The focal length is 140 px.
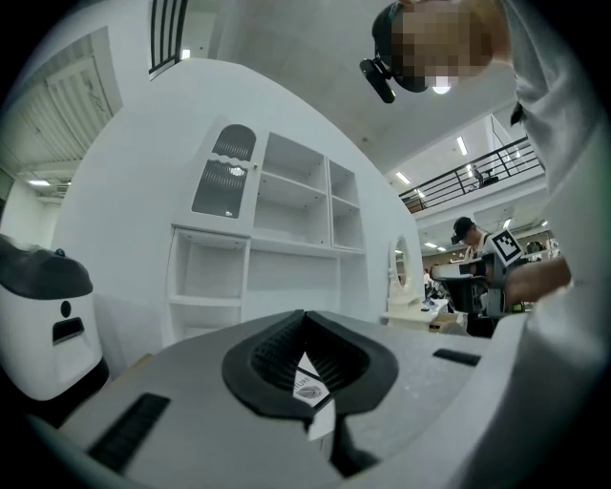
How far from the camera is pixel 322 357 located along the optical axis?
0.276 feet

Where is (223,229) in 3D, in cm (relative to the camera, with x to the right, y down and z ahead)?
(-30.1, -5.0, 48.7)

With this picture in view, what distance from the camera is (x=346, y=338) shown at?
2.71 inches

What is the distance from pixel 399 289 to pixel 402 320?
0.412 m

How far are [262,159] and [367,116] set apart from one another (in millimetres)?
5055

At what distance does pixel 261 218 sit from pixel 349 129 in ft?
16.794

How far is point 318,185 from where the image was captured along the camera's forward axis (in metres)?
0.897

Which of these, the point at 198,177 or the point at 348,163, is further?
the point at 348,163

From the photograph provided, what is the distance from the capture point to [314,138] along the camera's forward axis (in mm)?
1280

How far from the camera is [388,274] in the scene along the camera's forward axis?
138.4 cm

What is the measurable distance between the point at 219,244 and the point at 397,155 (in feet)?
18.929

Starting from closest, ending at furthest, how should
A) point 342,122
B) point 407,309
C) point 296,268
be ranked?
point 296,268, point 407,309, point 342,122

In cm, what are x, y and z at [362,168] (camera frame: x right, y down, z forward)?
(70.1, -93.0, 161.1)

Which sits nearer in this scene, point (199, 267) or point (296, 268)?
point (199, 267)

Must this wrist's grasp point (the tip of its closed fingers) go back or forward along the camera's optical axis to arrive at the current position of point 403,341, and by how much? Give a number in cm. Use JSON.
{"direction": "back", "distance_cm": 5.3}

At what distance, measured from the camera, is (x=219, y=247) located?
675 millimetres

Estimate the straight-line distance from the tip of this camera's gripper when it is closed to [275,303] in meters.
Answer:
0.765

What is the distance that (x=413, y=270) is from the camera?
178.9 cm

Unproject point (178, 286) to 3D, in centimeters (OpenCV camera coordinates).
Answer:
(-50.1, 16.8, 44.5)

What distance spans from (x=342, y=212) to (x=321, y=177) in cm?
29.8

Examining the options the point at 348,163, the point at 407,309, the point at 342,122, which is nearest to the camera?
the point at 407,309

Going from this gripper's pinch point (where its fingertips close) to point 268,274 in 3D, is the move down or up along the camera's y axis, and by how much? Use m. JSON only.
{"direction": "down", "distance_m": 0.128}

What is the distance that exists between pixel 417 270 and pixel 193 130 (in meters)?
2.989

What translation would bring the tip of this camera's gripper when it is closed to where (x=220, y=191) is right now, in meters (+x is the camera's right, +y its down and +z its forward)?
(-0.350, -0.260, 0.398)

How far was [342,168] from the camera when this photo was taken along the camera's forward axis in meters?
0.981

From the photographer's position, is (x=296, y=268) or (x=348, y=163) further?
(x=348, y=163)

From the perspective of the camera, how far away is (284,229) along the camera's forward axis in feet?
2.953
